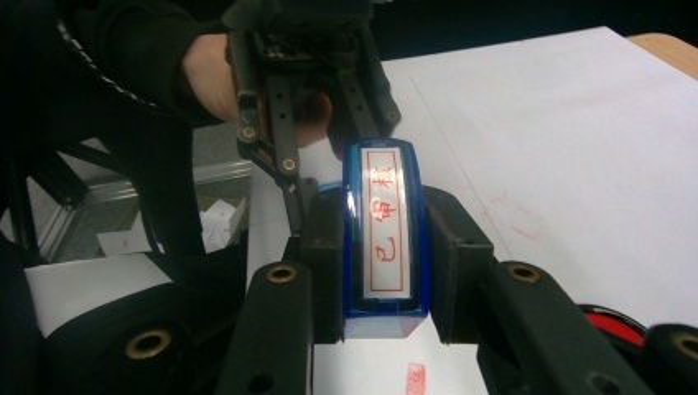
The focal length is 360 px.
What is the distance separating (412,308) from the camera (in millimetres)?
85

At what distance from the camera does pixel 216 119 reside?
0.835 ft

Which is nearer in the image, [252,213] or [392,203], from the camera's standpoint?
[392,203]

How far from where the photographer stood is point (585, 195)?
0.301m

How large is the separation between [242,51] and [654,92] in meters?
0.444

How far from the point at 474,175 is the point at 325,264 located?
0.282 meters

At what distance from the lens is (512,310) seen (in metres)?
0.061

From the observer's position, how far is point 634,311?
0.232 metres

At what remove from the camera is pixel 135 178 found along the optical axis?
1.370ft

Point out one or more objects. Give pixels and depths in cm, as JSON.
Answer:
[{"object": "blue stamp", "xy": [384, 229], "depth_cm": 8.8}]

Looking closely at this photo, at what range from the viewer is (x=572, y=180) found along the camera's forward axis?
12.36 inches

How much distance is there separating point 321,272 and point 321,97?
0.487 feet

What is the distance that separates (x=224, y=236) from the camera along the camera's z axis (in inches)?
42.38

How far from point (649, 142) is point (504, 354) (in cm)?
38.2

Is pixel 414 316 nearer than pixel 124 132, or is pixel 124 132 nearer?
pixel 414 316

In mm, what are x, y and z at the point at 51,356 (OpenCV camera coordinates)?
(-194, 104, 232)

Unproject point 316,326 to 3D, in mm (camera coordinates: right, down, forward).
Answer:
(-7, 29, 79)
